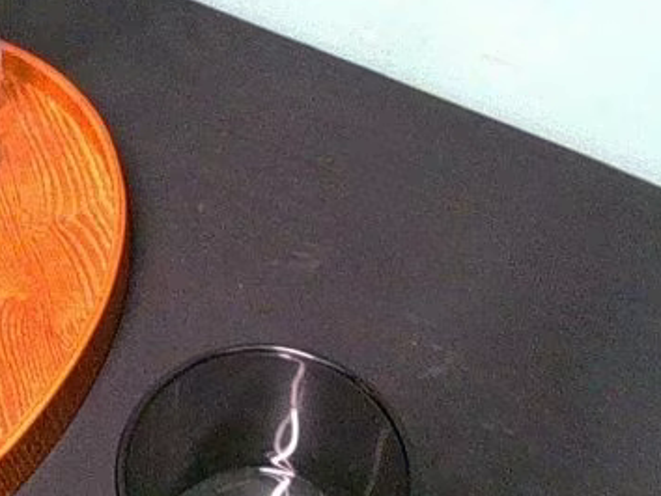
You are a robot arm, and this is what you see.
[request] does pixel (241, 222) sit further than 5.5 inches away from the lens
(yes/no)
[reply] Yes
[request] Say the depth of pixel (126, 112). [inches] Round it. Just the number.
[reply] 14
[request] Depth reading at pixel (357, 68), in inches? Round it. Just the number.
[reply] 15
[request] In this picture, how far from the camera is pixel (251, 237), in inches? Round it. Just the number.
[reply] 11
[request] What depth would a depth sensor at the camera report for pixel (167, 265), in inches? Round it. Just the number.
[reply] 11
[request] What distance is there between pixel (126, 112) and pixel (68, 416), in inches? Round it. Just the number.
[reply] 7
